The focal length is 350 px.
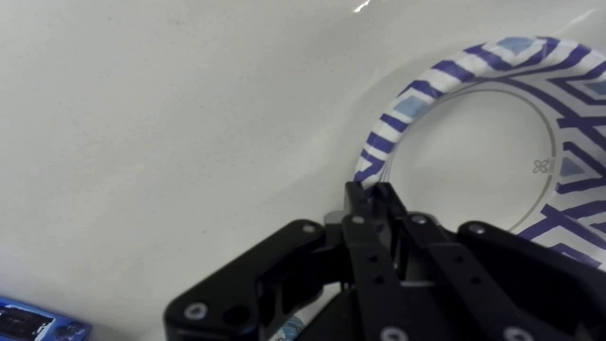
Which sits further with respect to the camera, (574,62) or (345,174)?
(345,174)

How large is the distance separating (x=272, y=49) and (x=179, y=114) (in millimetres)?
60

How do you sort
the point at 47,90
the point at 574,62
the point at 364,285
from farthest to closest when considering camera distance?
the point at 47,90 > the point at 574,62 > the point at 364,285

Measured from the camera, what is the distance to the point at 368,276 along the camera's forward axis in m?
0.09

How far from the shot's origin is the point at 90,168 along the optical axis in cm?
19.2

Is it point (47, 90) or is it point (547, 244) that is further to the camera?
point (547, 244)

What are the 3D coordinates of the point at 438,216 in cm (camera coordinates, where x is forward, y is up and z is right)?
(21.9, -2.8, 8.4)

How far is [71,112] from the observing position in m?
0.18

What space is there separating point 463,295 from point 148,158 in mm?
169

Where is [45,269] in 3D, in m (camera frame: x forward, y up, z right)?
(0.213, -0.060, -0.159)

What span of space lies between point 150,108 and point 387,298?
0.16 metres

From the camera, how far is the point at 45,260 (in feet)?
0.69

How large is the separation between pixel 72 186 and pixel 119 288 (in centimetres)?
7.3

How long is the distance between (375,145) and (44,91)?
168 mm

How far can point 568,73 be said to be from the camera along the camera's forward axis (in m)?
0.16

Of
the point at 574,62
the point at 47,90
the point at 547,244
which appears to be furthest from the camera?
the point at 547,244

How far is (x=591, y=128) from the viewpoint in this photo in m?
0.18

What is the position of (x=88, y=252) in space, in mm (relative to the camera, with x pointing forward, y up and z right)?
(210, -49, -131)

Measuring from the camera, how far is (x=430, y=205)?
0.21m

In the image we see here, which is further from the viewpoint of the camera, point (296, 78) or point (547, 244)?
point (547, 244)

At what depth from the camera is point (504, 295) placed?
81 millimetres

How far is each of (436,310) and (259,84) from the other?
5.39 inches

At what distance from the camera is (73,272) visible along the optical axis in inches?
8.45
